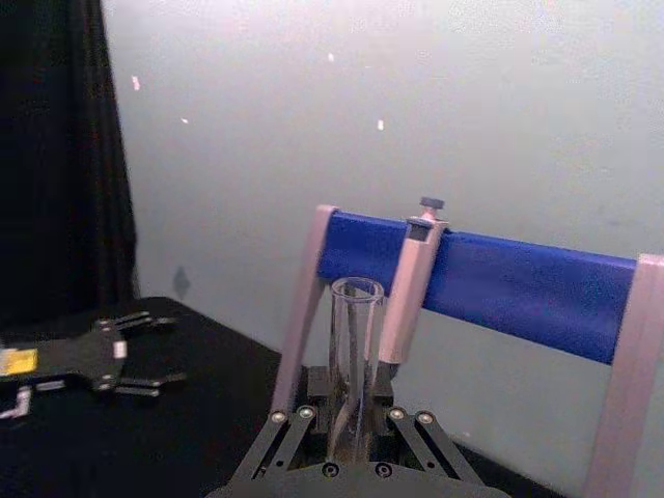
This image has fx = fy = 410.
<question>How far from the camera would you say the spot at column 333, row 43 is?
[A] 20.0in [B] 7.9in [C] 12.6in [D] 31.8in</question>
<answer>[A]</answer>
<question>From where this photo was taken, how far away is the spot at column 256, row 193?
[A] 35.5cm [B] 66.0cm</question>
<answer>[B]</answer>
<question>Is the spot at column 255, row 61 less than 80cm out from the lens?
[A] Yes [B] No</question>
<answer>[A]</answer>
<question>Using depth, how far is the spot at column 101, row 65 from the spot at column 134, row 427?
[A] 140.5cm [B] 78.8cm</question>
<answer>[B]</answer>
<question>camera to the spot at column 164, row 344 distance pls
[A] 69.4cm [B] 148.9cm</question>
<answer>[A]</answer>
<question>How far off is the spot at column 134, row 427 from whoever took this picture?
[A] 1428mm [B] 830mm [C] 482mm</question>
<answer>[C]</answer>
